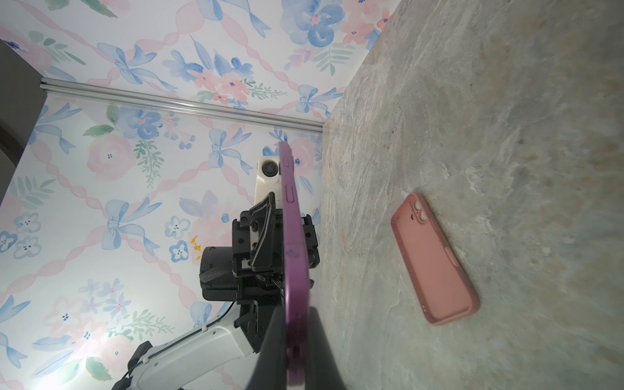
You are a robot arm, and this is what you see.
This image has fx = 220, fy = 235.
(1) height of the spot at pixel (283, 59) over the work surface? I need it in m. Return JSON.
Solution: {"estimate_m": 0.187}
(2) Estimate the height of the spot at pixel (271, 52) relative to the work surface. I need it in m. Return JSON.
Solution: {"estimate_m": 0.221}
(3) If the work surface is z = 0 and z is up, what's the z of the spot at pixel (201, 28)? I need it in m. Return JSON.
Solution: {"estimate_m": 0.391}
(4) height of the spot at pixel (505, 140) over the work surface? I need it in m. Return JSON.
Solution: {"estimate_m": 0.000}
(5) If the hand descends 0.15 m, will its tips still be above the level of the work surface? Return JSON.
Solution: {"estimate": true}
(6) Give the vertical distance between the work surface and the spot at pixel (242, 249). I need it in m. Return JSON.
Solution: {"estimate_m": 0.240}
